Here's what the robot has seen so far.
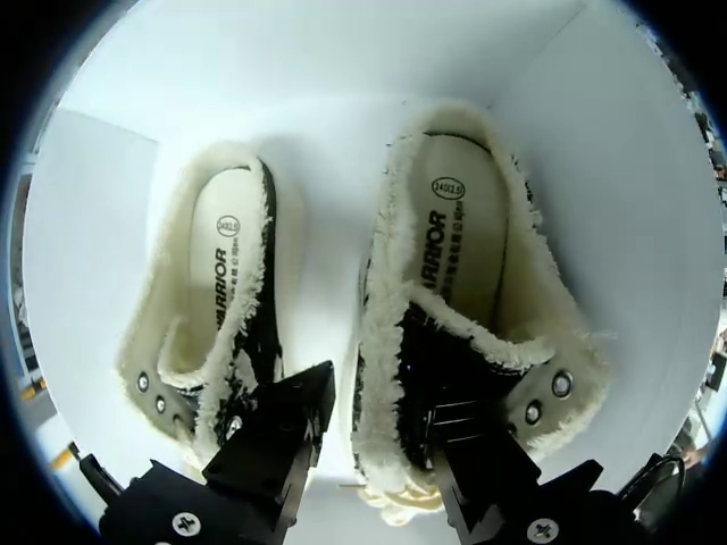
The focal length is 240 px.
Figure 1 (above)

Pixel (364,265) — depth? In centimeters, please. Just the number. 14.1
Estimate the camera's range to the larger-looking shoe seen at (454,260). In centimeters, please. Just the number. 11.7
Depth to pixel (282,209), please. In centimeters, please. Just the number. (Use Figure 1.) 13.7
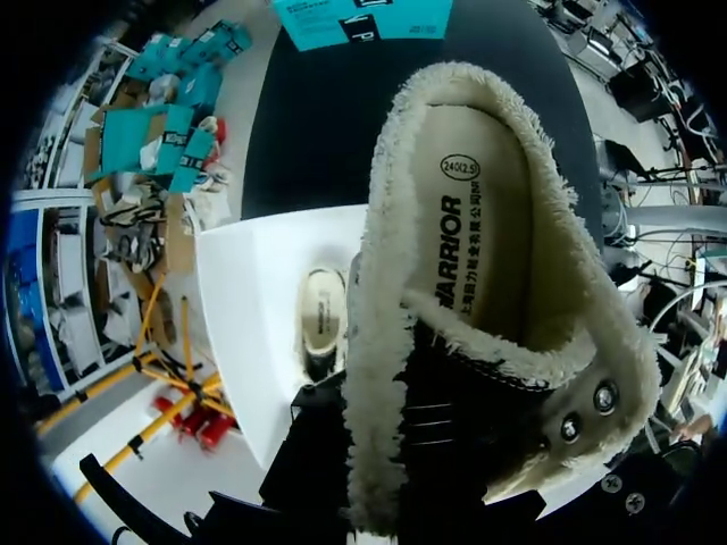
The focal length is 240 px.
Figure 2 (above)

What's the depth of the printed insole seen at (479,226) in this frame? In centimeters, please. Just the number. 11.5
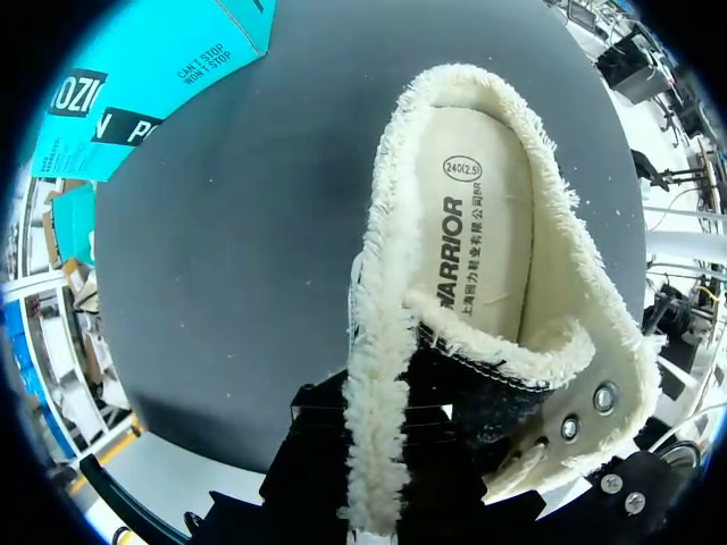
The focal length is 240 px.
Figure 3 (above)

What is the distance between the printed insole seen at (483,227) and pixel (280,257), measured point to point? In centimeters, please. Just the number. 11.6
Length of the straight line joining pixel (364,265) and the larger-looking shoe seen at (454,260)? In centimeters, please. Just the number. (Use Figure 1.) 5.2
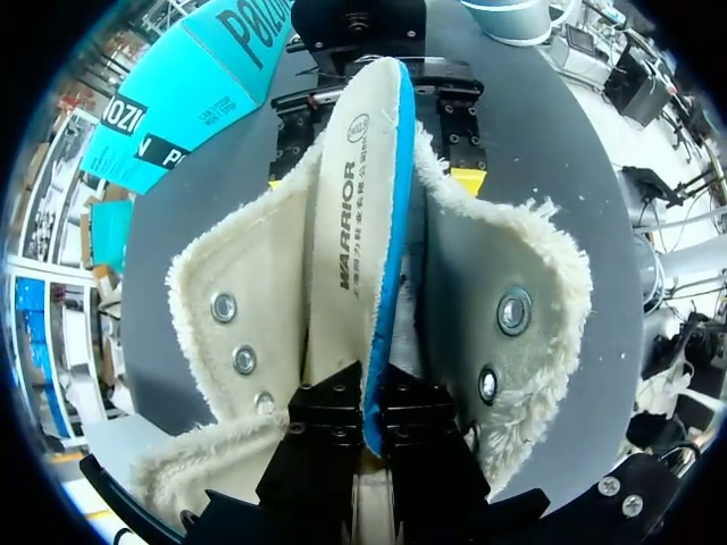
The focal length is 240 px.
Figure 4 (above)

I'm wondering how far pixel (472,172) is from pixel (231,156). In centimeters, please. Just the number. 21.8
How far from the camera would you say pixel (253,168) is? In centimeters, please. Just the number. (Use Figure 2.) 34.1
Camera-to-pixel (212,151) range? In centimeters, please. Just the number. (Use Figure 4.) 19.9
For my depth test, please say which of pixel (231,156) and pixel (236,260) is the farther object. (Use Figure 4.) pixel (231,156)
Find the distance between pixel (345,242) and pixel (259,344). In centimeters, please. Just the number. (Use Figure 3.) 9.0
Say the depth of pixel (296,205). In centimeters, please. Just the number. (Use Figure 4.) 10.1
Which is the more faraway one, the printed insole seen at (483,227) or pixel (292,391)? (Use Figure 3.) pixel (292,391)
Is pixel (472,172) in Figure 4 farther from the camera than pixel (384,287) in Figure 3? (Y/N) Y
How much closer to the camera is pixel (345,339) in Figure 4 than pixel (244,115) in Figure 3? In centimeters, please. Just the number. 2.4
